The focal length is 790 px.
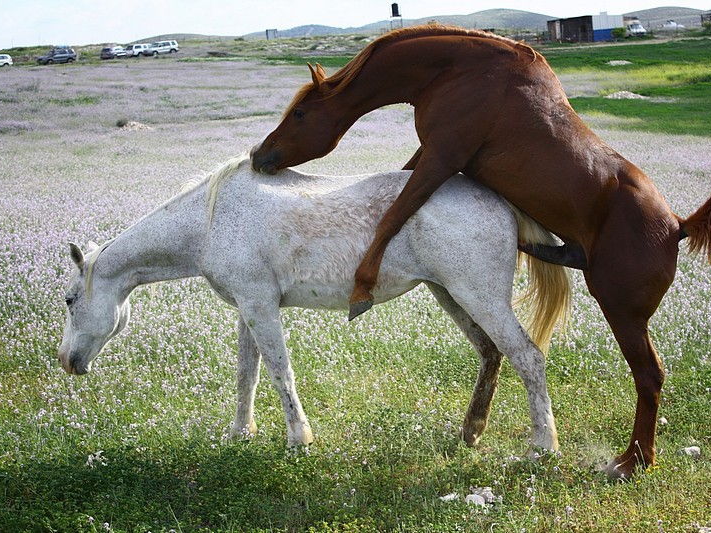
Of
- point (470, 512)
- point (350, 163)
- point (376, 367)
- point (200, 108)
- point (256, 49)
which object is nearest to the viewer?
point (470, 512)

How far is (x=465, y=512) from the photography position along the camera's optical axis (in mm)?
4524

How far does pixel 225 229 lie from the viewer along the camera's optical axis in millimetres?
5326

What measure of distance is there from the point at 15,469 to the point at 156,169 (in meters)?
11.1

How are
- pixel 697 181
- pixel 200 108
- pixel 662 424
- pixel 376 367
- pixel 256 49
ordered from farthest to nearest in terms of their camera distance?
pixel 256 49, pixel 200 108, pixel 697 181, pixel 376 367, pixel 662 424

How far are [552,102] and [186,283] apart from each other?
5378 millimetres

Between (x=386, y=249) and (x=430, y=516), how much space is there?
167 cm

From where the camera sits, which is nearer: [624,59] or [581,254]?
[581,254]

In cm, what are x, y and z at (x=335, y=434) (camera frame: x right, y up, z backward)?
(-14, -121, -572)

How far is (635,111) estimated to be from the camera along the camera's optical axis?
2646cm

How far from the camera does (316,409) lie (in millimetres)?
6198

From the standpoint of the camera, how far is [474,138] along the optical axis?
4.93 m

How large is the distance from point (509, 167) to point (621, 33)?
258 feet

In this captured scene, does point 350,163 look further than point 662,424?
Yes

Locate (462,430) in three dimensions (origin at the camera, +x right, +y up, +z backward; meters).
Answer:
(0.78, -1.19, -5.72)

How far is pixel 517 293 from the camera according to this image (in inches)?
337

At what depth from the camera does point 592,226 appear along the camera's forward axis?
4.90 meters

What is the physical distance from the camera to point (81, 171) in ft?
50.9

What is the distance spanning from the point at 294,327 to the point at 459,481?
3.26 meters

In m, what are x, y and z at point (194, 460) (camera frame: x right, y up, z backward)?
(-1.10, -1.32, -5.42)

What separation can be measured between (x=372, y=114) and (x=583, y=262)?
24.2 metres

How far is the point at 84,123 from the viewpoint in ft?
71.8
